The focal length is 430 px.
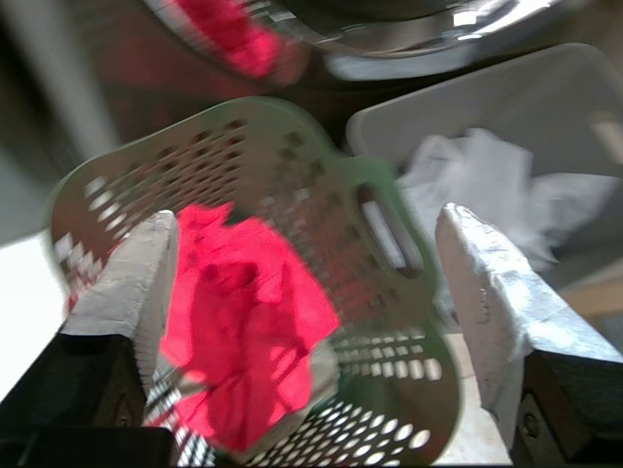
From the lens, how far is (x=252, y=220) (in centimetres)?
61.4

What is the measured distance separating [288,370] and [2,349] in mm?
415

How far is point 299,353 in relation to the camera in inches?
20.77

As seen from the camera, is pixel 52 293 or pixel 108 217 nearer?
pixel 108 217

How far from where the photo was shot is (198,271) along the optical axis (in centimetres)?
55.5

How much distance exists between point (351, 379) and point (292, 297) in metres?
0.144

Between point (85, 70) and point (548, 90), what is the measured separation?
23.69 inches

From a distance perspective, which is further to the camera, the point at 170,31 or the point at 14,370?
the point at 14,370

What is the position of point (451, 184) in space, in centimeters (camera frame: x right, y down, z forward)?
(20.3, -7.2, 64.8)

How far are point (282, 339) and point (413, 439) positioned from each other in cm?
18.4

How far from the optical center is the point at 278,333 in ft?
1.751

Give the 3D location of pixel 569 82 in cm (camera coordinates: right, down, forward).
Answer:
(35.3, -20.8, 61.9)

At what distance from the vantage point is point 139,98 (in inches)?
15.45

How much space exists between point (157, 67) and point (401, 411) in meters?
0.415

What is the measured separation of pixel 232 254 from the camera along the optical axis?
0.569 meters

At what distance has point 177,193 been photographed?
50.6cm

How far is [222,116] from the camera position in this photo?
1.401 feet

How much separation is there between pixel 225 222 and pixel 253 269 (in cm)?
8.4

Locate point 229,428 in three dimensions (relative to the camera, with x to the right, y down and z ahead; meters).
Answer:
(-0.094, 0.223, 0.484)

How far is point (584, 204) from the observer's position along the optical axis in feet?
1.981
